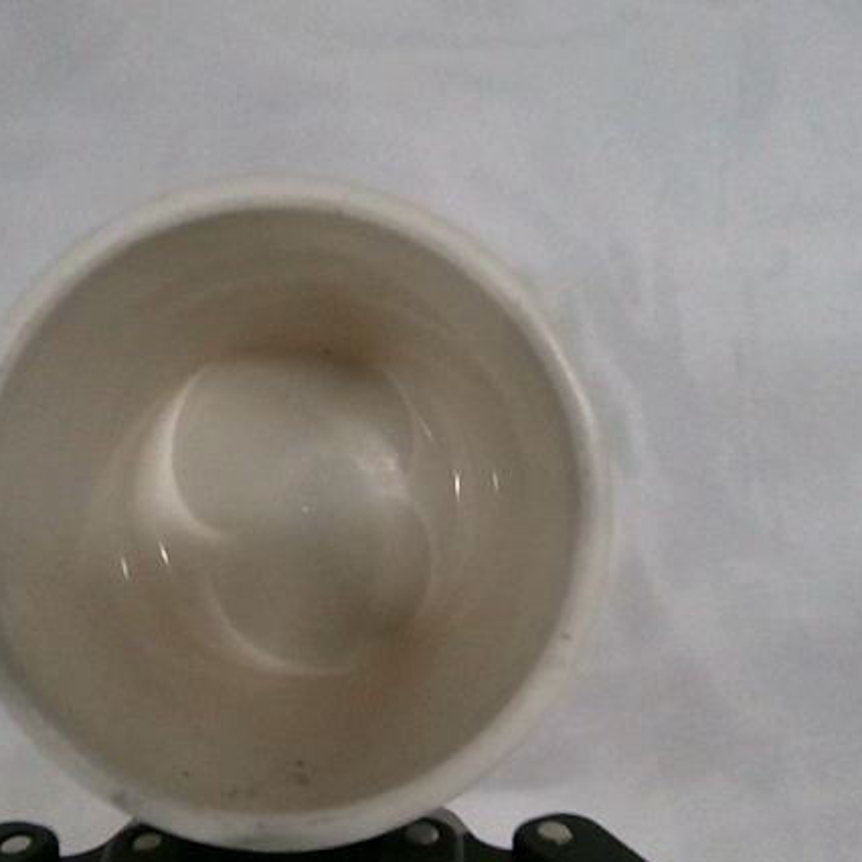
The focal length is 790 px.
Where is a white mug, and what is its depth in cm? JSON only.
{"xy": [276, 476], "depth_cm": 18.1}
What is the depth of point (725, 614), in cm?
20.0
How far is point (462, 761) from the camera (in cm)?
12.4
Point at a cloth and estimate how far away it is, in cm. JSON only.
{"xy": [743, 193], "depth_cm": 19.6}
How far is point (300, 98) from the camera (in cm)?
20.8
